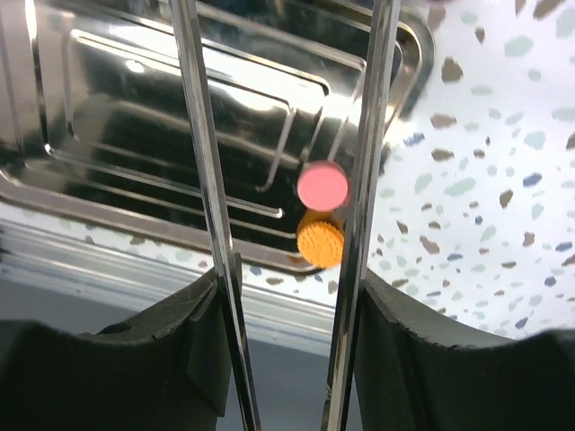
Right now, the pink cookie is seven inches from the gripper tips.
